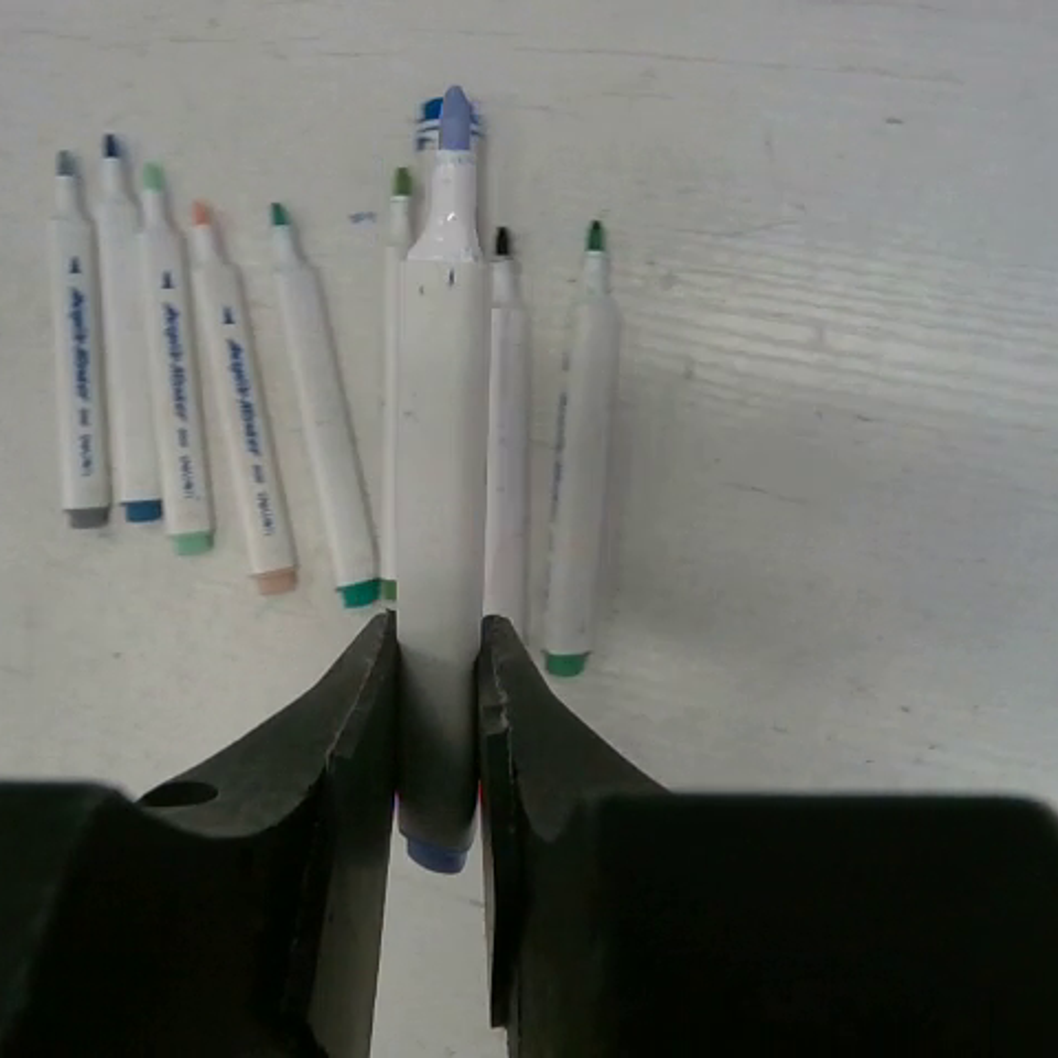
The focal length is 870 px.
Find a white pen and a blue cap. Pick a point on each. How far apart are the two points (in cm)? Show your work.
White pen: pixel (446, 307), depth ≈ 10.9 cm
Blue cap: pixel (446, 860), depth ≈ 13.1 cm
Offset in the image plane ≈ 7.8 cm
Depth offset = 13.1 - 10.9 = 2.2 cm
Distance = √(offset in the image plane² + depth offset²) = √(7.8² + 2.2²) = 8.1 cm
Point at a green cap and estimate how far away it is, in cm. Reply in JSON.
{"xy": [558, 662], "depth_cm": 22.3}
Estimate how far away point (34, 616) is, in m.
0.290
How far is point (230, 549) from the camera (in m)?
0.260
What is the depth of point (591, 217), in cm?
21.1
